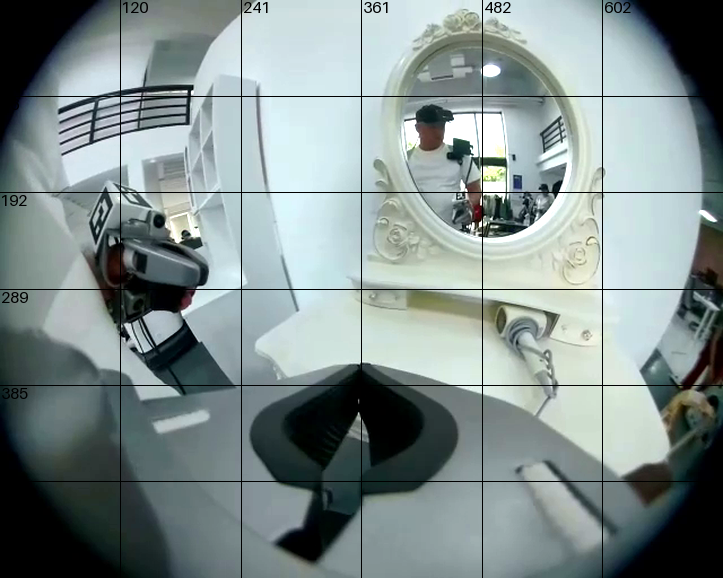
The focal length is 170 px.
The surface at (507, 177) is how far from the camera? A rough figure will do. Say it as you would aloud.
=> Three hundred thirty-one millimetres
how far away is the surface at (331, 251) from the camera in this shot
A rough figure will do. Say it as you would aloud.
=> Seven hundred fifty-four millimetres
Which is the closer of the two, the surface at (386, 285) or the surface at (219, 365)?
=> The surface at (386, 285)
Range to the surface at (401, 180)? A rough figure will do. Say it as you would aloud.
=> Four hundred twenty-two millimetres
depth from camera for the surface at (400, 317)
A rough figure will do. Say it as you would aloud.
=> Four hundred fifty-three millimetres
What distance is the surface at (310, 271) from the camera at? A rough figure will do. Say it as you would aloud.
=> Nine hundred ten millimetres
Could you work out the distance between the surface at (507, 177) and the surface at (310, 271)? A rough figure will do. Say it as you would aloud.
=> Nine hundred eighteen millimetres
